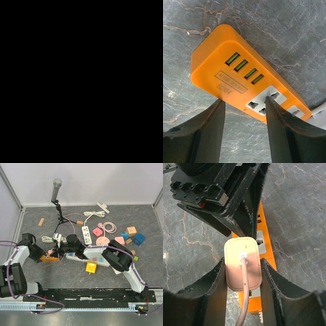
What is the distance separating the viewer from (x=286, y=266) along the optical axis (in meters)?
0.21

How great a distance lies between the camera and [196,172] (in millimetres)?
133

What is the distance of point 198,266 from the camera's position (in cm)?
24.4

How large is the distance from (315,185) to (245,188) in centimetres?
18.1

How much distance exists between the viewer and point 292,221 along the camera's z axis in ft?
0.80

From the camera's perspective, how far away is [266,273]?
103mm

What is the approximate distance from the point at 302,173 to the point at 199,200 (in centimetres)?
22.6

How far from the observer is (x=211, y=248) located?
25.3 centimetres

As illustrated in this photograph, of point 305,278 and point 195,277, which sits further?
point 195,277

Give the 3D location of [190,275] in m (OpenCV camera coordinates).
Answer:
(-0.081, 0.047, 0.240)

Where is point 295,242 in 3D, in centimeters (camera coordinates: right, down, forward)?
(7.4, -0.3, 22.7)

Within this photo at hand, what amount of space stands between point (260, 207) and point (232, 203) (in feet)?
0.33

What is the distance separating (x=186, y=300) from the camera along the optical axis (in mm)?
44

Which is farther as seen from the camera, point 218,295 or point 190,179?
point 190,179

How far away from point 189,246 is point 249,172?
174 mm

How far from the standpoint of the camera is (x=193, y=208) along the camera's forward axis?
0.517 feet

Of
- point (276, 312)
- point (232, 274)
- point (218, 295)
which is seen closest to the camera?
point (276, 312)

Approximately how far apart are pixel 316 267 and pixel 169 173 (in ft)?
1.22

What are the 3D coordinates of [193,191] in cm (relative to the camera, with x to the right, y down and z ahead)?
(-4.3, -4.5, 13.4)

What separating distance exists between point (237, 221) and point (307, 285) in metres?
0.12

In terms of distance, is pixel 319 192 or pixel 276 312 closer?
pixel 276 312

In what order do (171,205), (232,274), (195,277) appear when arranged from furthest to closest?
(171,205), (195,277), (232,274)

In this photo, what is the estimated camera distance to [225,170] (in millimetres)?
124
